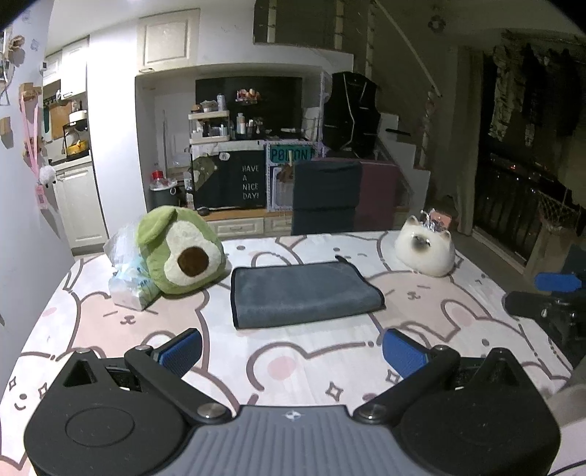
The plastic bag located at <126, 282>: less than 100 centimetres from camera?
Yes.
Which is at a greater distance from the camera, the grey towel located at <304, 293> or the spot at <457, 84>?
spot at <457, 84>
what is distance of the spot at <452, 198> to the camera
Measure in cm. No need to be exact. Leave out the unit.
280
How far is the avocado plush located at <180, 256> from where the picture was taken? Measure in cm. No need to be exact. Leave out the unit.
53
